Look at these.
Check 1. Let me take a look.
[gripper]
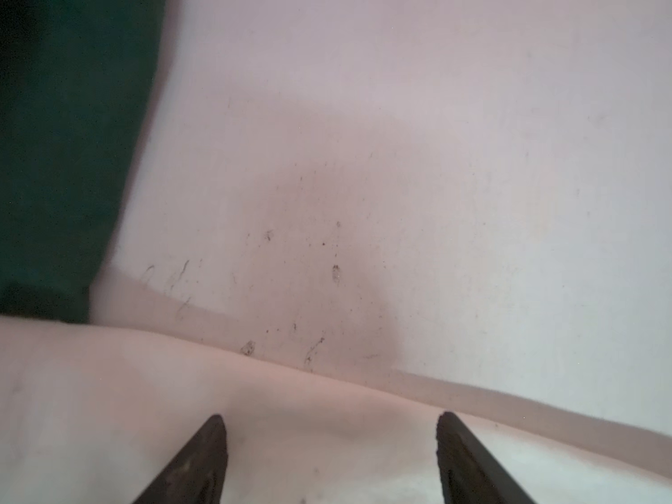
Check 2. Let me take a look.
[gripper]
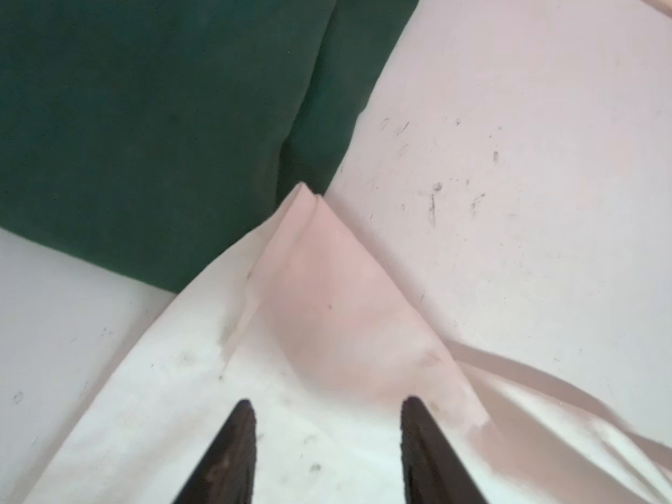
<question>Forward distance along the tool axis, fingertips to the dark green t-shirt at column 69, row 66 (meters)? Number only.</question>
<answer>0.09</answer>
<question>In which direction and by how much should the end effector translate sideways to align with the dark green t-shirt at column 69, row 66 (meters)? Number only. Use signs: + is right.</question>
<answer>-0.09</answer>
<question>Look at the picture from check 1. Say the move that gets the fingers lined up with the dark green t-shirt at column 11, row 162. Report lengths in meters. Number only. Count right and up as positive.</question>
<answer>(-0.09, 0.07)</answer>
